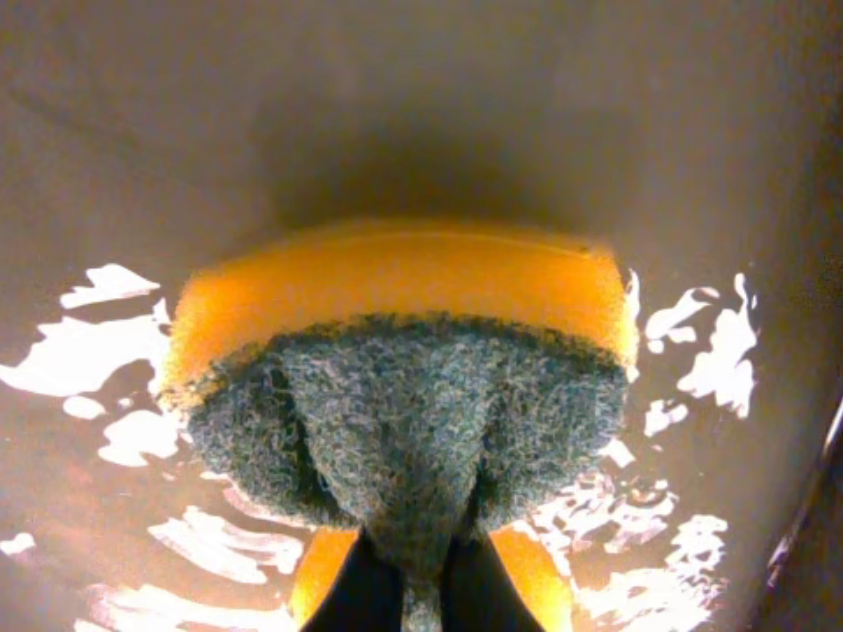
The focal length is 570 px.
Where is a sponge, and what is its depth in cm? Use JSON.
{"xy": [401, 353], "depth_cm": 6.2}
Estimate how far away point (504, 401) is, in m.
0.068
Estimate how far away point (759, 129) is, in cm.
6.6
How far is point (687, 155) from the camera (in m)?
0.068
